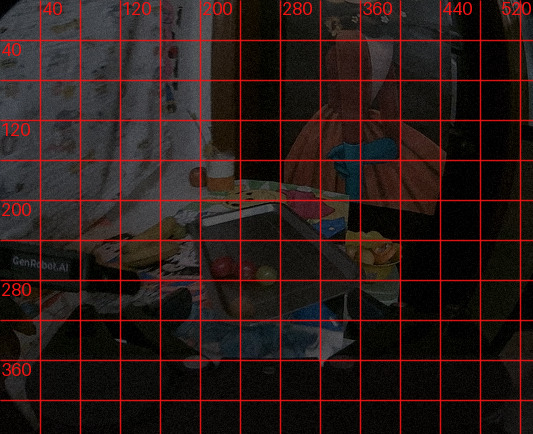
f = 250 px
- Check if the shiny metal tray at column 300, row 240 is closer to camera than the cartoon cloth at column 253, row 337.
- No
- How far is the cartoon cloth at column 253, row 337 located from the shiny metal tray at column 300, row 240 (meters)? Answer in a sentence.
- I get 0.209m.
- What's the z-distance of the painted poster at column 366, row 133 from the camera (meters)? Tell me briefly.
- Roughly 0.738m from the viewpoint.
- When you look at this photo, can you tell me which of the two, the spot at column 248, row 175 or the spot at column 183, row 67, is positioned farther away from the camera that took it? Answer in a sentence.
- That would be the spot at column 248, row 175.
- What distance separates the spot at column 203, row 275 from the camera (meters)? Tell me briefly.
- Close to 0.318m.
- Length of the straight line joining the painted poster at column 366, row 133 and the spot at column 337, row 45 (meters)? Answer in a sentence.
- My estimate is 0.323m.
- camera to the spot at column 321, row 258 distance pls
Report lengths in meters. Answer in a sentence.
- The spot at column 321, row 258 sits about 0.364m away.
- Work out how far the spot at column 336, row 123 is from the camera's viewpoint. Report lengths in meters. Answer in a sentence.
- It's 0.760m away.
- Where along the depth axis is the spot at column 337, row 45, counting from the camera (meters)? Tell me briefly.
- About 0.634m from the camera.
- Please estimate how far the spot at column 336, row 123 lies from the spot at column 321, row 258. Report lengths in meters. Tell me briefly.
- Best guess: 0.580m.
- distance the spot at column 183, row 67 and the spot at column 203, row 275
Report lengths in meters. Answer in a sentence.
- My estimate is 0.615m.
